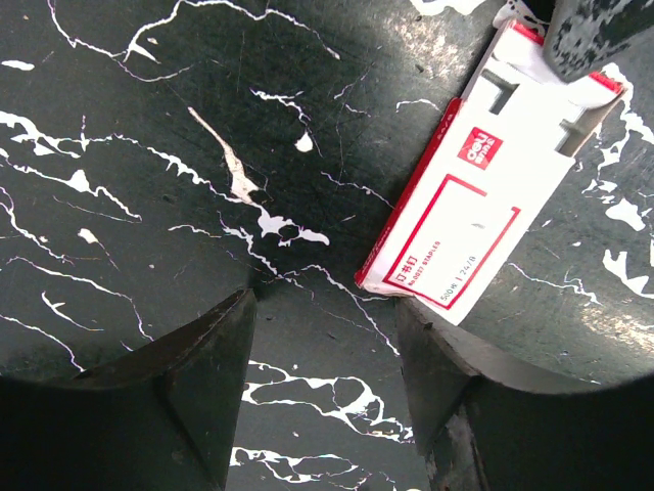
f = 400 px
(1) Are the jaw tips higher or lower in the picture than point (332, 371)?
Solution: Higher.
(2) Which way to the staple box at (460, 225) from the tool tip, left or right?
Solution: Right.
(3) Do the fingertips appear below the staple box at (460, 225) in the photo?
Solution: Yes.
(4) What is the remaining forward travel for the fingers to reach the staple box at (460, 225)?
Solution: 0.006 m.
